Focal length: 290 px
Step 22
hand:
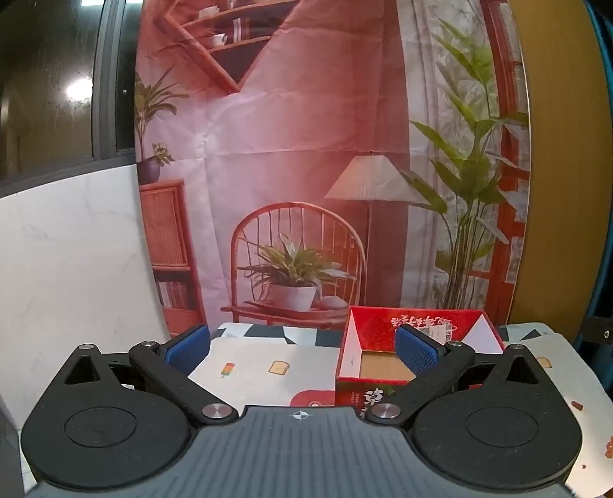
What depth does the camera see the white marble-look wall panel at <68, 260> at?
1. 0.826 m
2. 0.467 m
1. 0.826 m
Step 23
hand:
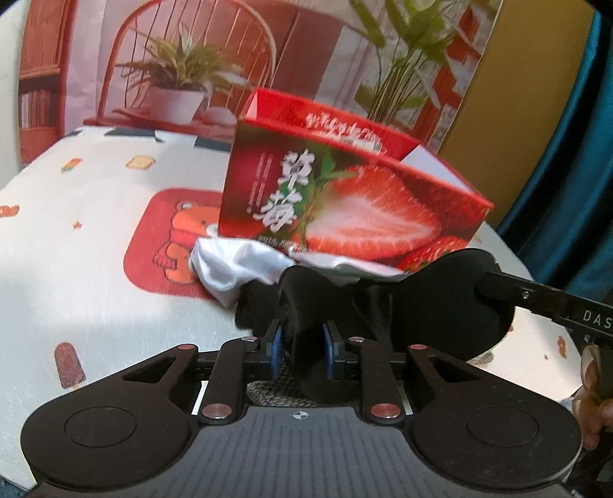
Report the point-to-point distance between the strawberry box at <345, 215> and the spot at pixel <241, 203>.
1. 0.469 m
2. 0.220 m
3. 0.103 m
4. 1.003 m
3. 0.103 m
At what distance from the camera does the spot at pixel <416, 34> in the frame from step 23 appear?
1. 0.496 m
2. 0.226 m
1. 0.496 m
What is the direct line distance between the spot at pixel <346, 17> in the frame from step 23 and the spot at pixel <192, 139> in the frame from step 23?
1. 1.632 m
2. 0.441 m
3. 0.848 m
2. 0.441 m
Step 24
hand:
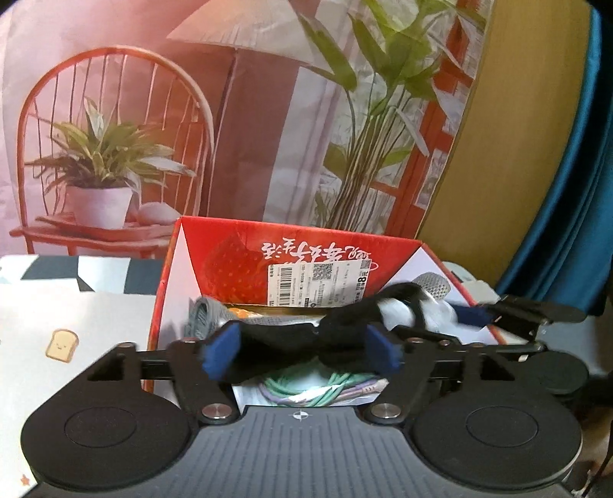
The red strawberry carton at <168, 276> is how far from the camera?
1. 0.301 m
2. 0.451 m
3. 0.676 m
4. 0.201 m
4. 0.201 m
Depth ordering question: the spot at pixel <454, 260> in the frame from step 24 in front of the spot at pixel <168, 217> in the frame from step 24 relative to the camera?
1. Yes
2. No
2. No
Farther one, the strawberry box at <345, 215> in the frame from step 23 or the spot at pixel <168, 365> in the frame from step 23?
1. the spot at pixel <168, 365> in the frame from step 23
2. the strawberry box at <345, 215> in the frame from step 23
2. the strawberry box at <345, 215> in the frame from step 23
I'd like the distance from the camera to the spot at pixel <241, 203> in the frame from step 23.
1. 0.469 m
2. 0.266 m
2. 0.266 m
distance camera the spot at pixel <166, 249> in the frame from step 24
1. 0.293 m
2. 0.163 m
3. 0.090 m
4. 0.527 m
4. 0.527 m
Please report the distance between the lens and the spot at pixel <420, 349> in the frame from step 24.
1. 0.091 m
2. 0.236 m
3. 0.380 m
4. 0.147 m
1. 0.091 m
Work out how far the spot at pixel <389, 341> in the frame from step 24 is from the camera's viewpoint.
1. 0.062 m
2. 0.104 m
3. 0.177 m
2. 0.104 m
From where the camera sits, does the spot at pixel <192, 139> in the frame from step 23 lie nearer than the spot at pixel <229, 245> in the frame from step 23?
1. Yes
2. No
2. No
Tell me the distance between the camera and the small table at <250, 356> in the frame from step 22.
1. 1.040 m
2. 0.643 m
2. 0.643 m
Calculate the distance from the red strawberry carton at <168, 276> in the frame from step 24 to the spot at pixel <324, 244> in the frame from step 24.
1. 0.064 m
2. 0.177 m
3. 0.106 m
2. 0.177 m
